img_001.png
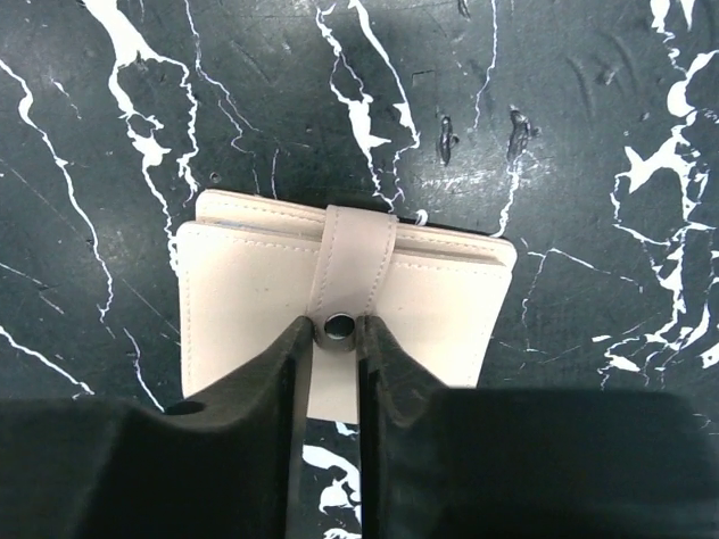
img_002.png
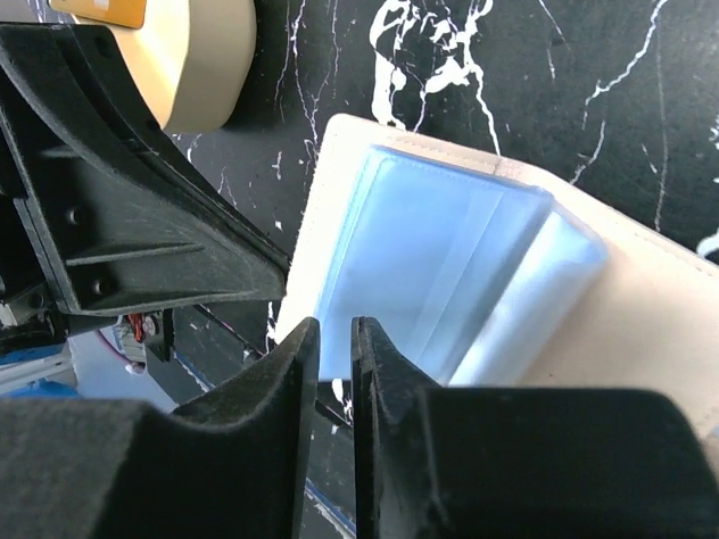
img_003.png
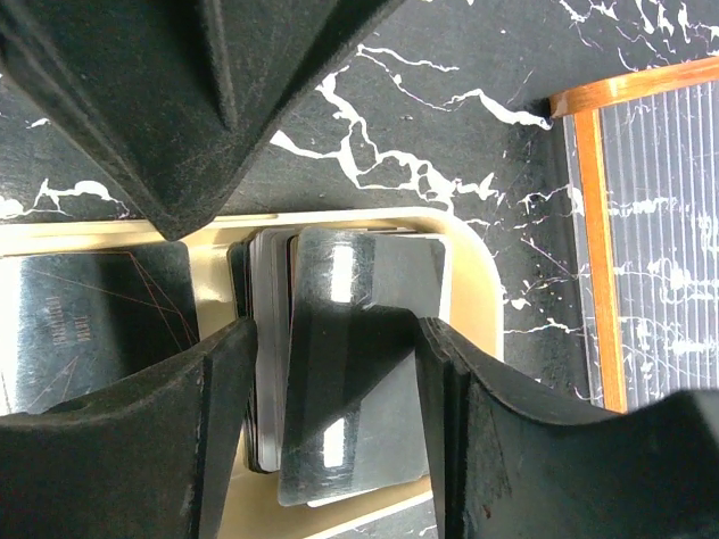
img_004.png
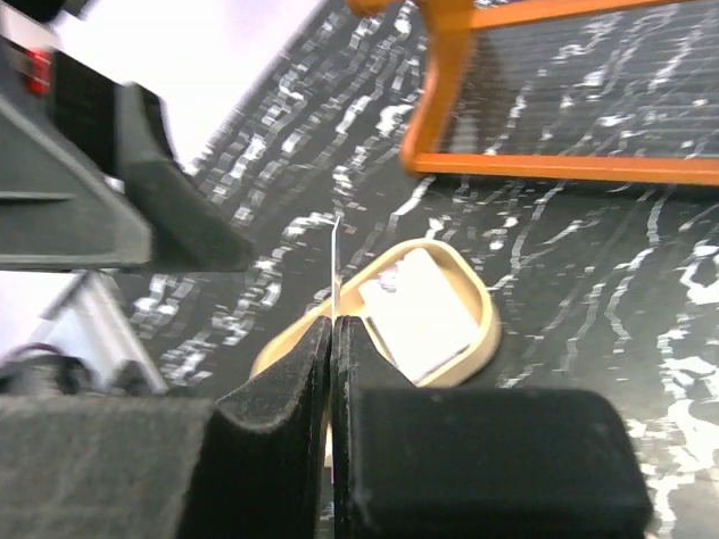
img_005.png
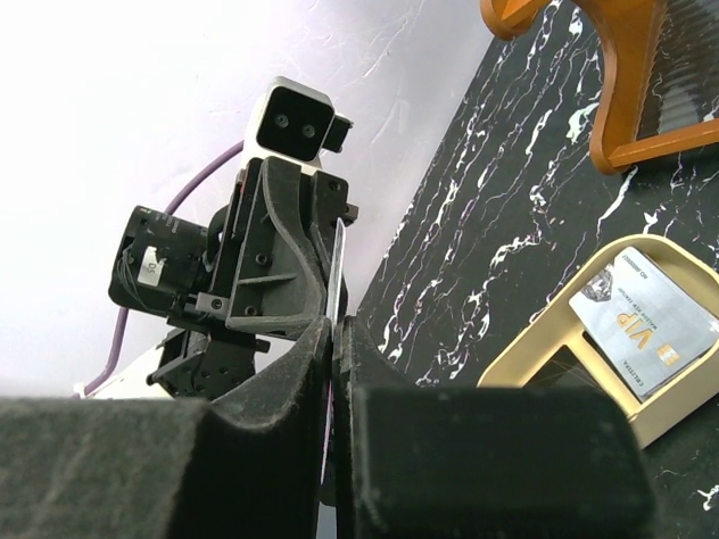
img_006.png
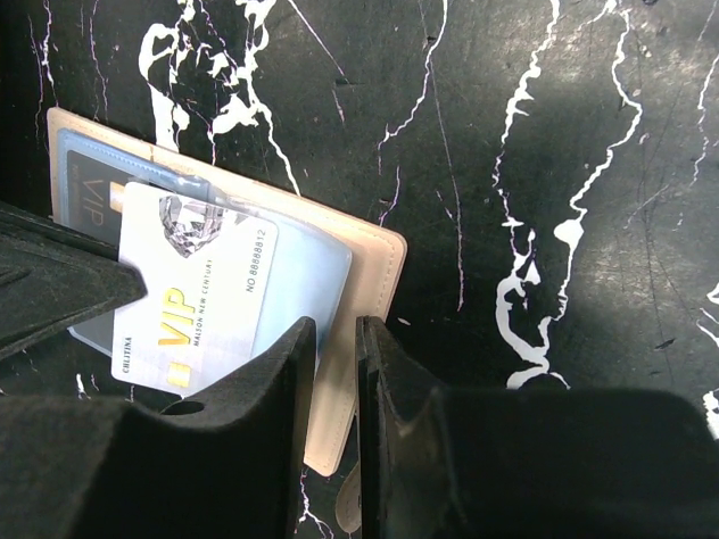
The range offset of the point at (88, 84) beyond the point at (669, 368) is 5.3 cm.
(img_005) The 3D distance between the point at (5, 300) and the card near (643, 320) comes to 70.7 cm.
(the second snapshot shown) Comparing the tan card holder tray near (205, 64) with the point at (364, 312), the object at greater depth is the tan card holder tray near (205, 64).
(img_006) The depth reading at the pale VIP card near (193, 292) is 16.5 cm.
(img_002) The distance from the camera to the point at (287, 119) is 23.8 cm.
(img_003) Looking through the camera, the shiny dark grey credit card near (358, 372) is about 14.2 cm away.
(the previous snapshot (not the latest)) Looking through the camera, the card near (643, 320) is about 26.7 cm away.
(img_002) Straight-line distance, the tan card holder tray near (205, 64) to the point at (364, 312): 15.6 cm.
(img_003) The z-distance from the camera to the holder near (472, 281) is 16.6 cm.
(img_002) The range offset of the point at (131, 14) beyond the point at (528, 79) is 15.1 cm.
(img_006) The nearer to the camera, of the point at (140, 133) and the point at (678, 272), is the point at (678, 272).
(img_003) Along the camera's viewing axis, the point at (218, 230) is 14.8 cm out.
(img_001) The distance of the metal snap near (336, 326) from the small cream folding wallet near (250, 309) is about 2.9 cm.
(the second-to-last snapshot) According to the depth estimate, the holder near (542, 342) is 34.9 cm from the camera.
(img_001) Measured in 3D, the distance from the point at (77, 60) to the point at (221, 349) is 9.6 cm.
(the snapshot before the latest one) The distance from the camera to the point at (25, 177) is 54.7 cm.
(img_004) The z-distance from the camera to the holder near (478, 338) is 28.1 cm.
